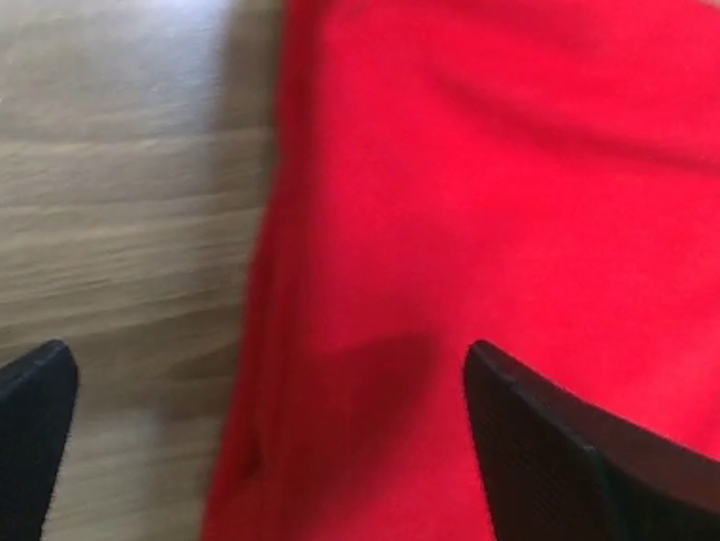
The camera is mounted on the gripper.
Work out how far point (x=677, y=496) is from the camera's viewpoint. Measure in centimeters. Return JSON.

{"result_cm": 7.5}

Work out how far point (x=411, y=146) is from the camera's viewpoint. Measure in centimeters. Return JSON.

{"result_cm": 16.3}

Work out how far point (x=42, y=116) is from the camera's viewpoint. Measure in centimeters. Return JSON.

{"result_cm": 14.3}

Work out how far point (x=594, y=303) is from the camera's viewpoint. Measure in centimeters. Return JSON.

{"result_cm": 20.0}

Work out how far point (x=210, y=443) is from the camera's viewpoint. Measure in centimeters. Return JSON.

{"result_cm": 18.0}

